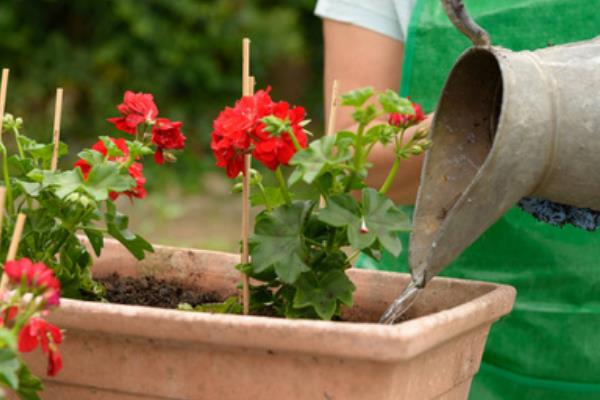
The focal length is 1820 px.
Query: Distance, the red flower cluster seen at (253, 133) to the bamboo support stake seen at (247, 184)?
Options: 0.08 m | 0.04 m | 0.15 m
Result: 0.08 m
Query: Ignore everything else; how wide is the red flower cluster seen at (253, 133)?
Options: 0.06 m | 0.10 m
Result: 0.10 m
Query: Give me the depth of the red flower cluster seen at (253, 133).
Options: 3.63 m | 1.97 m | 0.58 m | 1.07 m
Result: 1.97 m
